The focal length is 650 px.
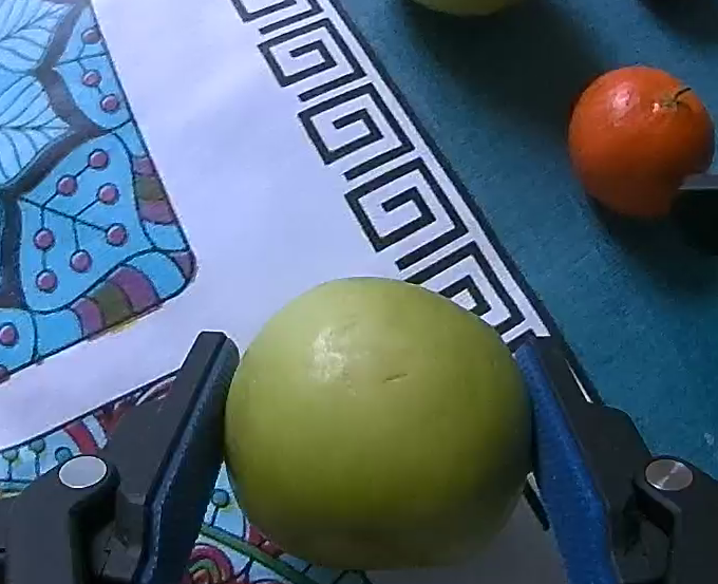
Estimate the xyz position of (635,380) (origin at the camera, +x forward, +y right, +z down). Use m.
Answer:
(0.145, 0.065, 0.023)

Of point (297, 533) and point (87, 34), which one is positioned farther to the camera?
point (87, 34)

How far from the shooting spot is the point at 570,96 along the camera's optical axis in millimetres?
167

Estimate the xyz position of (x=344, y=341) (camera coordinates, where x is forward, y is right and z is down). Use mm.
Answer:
(95, -2, 7)

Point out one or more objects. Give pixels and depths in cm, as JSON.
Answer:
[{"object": "round green apple", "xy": [376, 419], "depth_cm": 9.1}]

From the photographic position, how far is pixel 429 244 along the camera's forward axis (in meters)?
0.154

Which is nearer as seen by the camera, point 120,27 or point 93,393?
point 93,393

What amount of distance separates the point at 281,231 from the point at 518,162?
6.2cm

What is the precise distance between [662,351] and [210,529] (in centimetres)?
11.2

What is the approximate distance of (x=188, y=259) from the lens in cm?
14.9

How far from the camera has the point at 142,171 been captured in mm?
155

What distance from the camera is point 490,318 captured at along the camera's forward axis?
0.149 meters

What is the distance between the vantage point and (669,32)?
0.577 ft

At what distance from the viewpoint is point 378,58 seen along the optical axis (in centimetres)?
16.8

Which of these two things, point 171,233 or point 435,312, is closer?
point 435,312

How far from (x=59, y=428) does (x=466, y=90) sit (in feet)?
0.434

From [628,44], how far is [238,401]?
6.00 inches

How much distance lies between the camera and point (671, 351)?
147 millimetres
